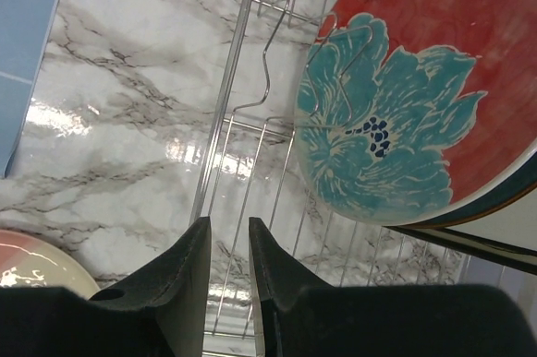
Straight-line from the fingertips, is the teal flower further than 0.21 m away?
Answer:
no
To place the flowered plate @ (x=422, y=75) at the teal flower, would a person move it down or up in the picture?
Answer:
down
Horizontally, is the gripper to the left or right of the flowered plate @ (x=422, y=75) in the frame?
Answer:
left
